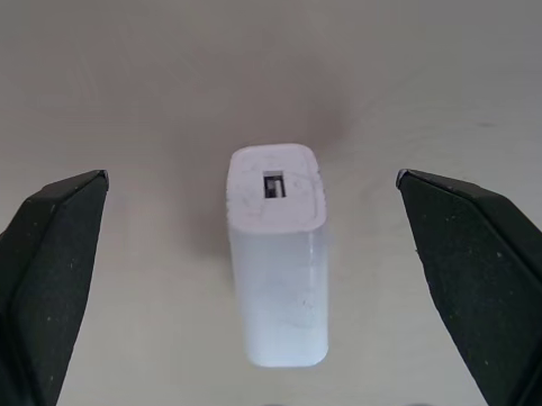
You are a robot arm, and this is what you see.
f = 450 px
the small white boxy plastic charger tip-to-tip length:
6.1 centimetres
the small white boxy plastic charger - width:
2.2 centimetres
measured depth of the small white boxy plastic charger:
10.4 centimetres
